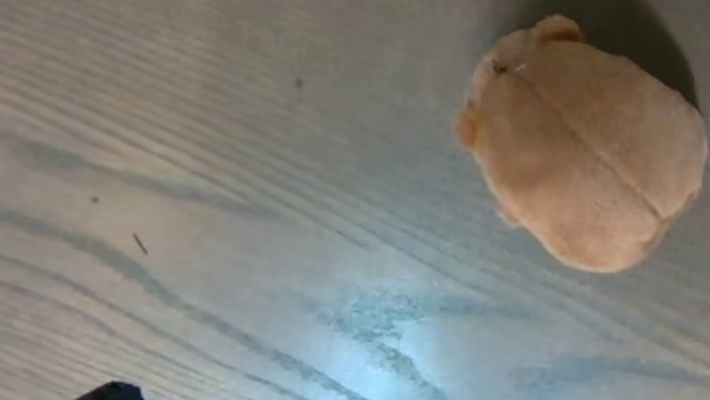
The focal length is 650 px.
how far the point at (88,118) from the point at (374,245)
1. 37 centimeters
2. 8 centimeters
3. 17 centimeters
3
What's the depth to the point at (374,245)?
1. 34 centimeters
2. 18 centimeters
1
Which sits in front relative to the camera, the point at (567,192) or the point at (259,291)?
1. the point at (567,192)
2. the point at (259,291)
1
